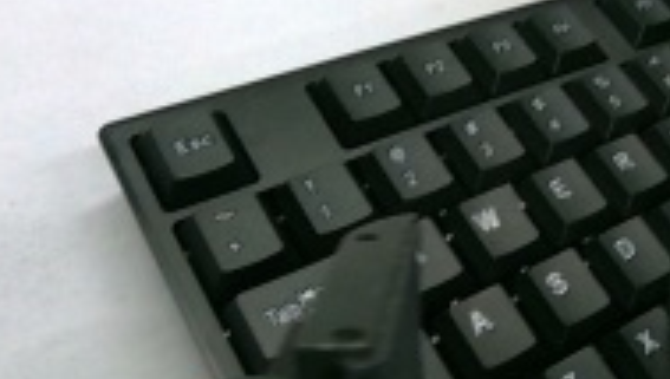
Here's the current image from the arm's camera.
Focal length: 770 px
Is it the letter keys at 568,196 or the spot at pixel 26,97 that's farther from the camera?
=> the spot at pixel 26,97
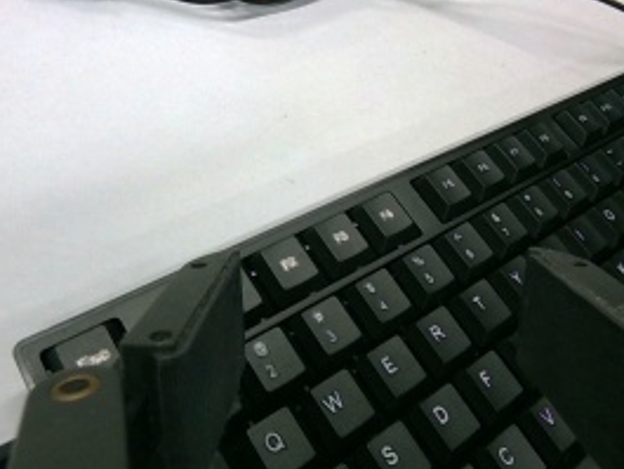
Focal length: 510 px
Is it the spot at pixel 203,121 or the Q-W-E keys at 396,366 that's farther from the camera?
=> the spot at pixel 203,121
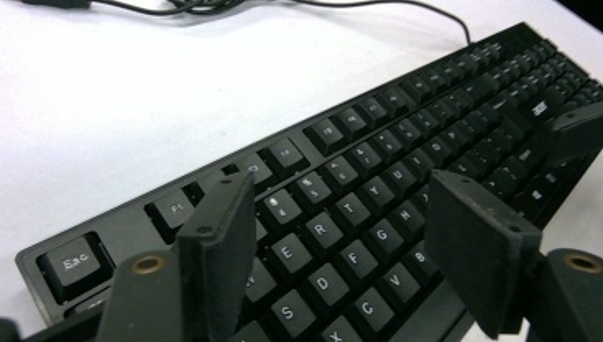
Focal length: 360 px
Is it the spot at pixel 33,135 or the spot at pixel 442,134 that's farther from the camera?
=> the spot at pixel 442,134
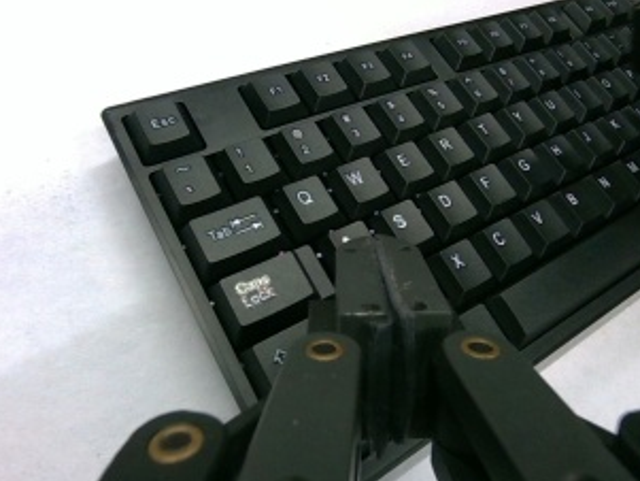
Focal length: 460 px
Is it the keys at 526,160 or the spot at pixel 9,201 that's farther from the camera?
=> the keys at 526,160
